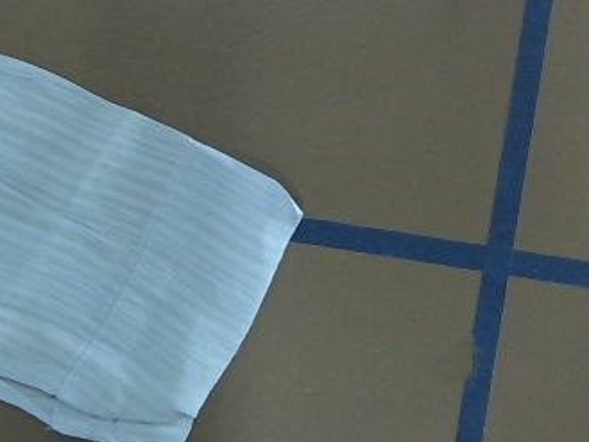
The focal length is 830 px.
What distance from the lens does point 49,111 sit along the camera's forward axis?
308mm

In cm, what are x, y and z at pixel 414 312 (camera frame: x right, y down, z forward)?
(4.5, 3.4, 32.3)

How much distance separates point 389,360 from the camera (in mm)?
324

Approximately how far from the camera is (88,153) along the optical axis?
0.309m

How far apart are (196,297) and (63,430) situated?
71 millimetres

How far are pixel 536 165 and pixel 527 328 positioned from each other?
0.203 feet

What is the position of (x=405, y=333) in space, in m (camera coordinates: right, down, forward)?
(0.042, 0.043, 0.324)

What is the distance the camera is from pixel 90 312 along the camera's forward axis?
31.5cm

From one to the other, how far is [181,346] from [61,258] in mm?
56

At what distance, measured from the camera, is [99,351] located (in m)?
0.315

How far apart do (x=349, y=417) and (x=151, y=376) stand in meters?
0.077

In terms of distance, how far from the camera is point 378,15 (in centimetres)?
31.1

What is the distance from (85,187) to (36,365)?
0.071 m

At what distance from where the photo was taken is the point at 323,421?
0.326m

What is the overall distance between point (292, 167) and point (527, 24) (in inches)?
4.08

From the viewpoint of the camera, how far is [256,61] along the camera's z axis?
0.311 meters

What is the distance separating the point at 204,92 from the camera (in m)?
0.312

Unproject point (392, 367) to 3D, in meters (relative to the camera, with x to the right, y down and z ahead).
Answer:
(0.037, 0.056, 0.325)
